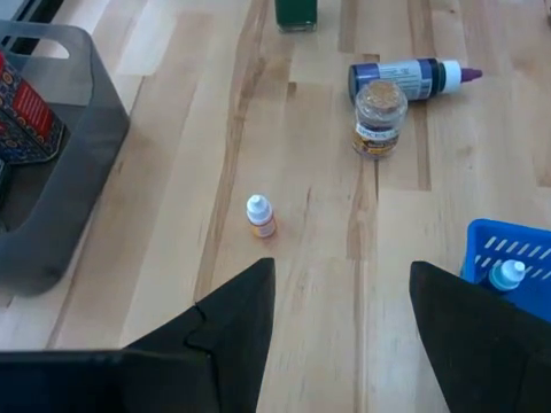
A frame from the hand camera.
[INFO] the spice jar near column 381, row 103 grip opening: 36 millimetres.
[INFO] farther from viewpoint the dark bottle near column 297, row 21 vs the small white bottle near column 504, row 279: The dark bottle.
[INFO] distance from camera to the spice jar near column 381, row 103: 273 millimetres.
[INFO] Euclidean the dark bottle near column 297, row 21–the small white bottle near column 504, row 279: 311 millimetres.
[INFO] length estimate for the spice jar near column 381, row 103: 61 millimetres.
